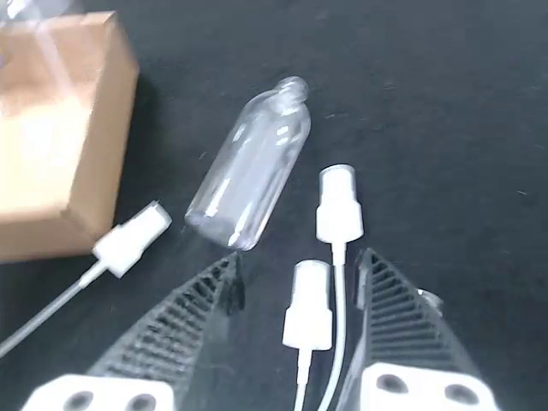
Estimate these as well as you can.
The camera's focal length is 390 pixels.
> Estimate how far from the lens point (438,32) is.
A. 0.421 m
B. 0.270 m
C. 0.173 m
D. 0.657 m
B
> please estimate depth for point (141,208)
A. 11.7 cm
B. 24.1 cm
B
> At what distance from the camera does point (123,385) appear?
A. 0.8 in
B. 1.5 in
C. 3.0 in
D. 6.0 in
C
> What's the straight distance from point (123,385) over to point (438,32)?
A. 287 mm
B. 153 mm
A
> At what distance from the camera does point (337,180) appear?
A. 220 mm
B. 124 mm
A
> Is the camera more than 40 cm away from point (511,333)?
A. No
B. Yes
A
